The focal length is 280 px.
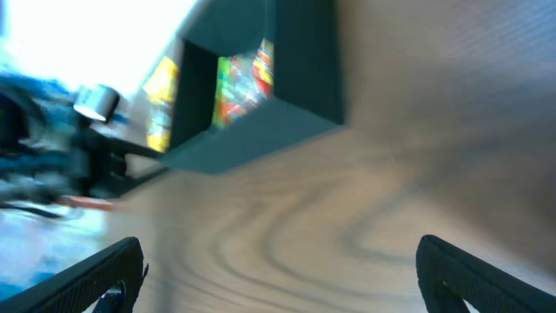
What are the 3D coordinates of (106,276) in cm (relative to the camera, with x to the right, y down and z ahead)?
(-4.7, 3.4, 7.8)

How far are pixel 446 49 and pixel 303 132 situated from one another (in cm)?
11.8

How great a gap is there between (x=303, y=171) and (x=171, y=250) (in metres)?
0.298

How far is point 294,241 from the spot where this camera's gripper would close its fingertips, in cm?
15.7

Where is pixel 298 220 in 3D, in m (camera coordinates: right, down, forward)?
(0.020, 0.057, 0.248)

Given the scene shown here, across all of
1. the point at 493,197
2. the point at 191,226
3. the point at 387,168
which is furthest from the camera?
the point at 191,226

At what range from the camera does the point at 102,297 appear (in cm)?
8.5

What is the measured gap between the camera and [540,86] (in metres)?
0.140

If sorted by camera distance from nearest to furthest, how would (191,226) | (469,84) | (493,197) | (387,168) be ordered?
(493,197), (469,84), (387,168), (191,226)

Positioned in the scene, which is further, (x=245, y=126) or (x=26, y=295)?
(x=245, y=126)

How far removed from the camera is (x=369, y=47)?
22.8 cm

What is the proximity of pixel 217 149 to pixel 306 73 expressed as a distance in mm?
118

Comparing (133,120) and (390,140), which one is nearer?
(390,140)

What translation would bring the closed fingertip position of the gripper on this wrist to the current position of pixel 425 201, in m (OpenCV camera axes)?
(0.091, -0.007, 0.075)

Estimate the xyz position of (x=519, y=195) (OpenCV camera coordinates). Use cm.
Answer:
(12.0, 2.0, 13.7)

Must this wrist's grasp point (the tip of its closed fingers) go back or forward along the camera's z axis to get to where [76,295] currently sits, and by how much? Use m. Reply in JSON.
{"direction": "back", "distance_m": 0.027}

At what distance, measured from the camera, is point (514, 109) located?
0.146 m

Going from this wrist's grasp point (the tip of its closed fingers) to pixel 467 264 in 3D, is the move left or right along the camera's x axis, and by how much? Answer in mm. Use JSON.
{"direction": "right", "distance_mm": 50}

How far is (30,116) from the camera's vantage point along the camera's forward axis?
302 mm

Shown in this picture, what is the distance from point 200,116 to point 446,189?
0.969 ft

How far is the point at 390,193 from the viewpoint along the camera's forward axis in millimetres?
188

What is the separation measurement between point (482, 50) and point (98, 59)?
1.046 meters

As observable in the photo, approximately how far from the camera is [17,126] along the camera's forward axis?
294 millimetres

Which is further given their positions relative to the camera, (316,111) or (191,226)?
(191,226)

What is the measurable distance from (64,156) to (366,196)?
29.4 centimetres

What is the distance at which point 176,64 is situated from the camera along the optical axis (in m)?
0.376

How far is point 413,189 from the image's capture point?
177 mm
